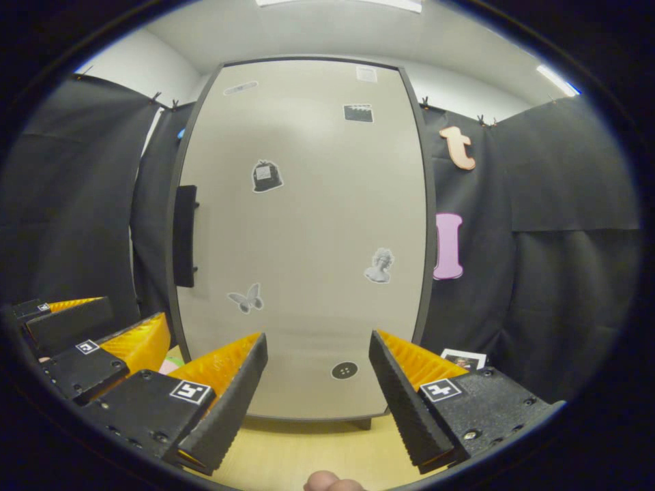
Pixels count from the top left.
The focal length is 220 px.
### If I'm looking through this camera, how far away is the cabinet door at pixel <298, 239> (centimeters)? Reply in plain English.
Depth: 24.0 cm.

